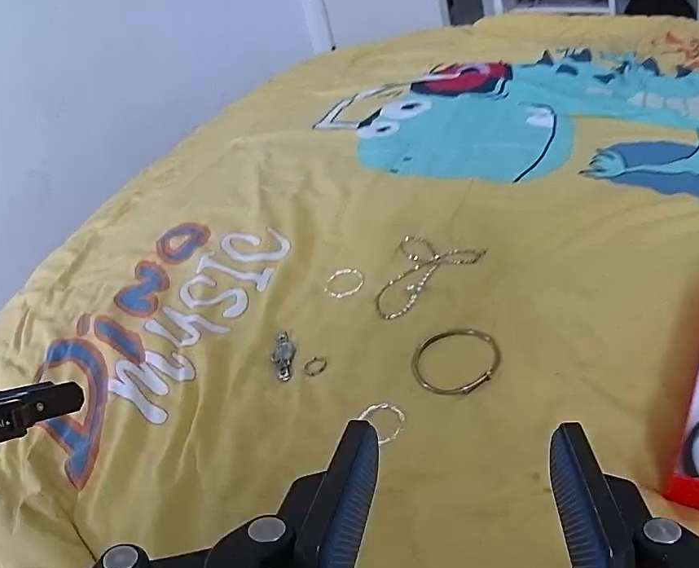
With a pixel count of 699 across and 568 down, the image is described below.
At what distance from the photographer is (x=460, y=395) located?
365 mm

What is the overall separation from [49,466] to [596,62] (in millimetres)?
1026

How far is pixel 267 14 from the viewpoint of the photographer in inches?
86.29

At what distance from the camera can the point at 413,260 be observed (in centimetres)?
50.0

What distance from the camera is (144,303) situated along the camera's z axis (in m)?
0.582

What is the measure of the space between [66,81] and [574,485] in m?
1.889

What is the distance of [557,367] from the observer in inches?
13.82

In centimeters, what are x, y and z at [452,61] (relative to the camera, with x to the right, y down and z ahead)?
(20.0, -47.6, 98.2)

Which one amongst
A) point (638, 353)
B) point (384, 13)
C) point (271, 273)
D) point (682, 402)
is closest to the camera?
point (682, 402)

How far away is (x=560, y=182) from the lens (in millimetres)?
526

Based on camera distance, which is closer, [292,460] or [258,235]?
[292,460]

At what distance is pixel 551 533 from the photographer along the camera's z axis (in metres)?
0.259

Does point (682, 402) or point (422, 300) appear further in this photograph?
point (422, 300)

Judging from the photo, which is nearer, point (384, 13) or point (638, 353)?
point (638, 353)

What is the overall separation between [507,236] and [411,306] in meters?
0.124

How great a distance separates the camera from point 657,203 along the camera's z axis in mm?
447

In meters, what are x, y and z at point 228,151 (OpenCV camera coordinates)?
(-0.235, -0.247, 0.909)

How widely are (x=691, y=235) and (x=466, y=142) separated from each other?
1.133 feet

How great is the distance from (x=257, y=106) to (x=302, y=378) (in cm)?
88.0

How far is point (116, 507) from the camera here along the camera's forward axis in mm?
367

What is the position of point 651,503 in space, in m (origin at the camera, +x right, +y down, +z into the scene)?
(0.179, 0.136, 0.245)

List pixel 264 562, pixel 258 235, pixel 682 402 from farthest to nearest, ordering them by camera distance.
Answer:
pixel 258 235 > pixel 682 402 > pixel 264 562

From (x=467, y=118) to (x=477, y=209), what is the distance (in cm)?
26.4
